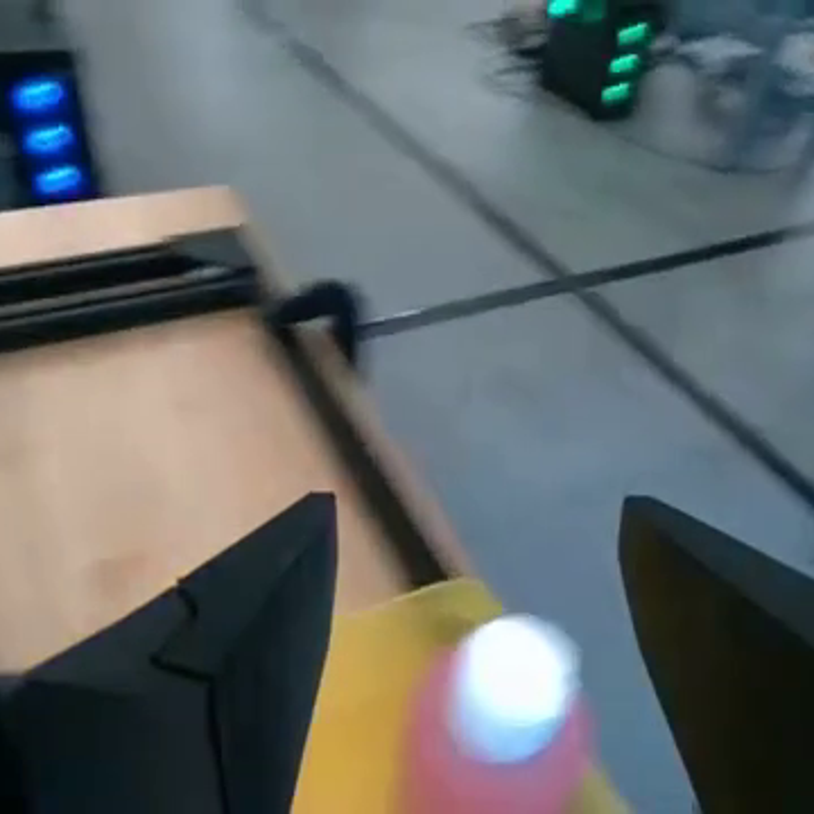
Q: offset fingertips→the yellow tray at (387, 641), gripper frame, all three axes
[millimetres] No need to be exact. Leave out the unit. Count left and up and forward as positive.
A: [23, -144, 154]
Q: offset fingertips→the white cap at (514, 681), gripper frame, all three axes
[millimetres] No need to be exact. Leave out the unit. Positive means left and up and forward.
A: [-12, -68, 44]
